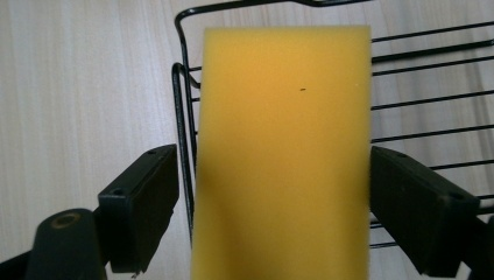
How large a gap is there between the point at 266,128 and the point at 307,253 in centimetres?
5.2

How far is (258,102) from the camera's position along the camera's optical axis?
0.10 m

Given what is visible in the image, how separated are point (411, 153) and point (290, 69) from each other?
0.12m

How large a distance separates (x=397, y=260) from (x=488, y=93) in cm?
12.2

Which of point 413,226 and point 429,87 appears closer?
point 413,226

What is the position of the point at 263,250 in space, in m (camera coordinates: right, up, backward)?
(0.007, -0.044, -0.100)

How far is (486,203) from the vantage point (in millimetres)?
161

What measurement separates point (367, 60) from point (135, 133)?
0.15 metres

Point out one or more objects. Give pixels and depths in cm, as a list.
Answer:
- sponge (282, 153): 10.3 cm

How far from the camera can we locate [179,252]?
171 mm

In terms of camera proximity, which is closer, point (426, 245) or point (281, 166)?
point (426, 245)

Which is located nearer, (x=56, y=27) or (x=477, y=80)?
(x=477, y=80)

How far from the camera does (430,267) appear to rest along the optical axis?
66 mm

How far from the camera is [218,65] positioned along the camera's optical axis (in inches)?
4.23

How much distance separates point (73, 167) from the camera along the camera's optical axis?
179 millimetres

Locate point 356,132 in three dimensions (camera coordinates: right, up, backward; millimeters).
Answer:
(44, 3, -101)

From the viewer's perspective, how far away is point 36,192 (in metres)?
0.18

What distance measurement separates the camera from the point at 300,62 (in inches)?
4.11
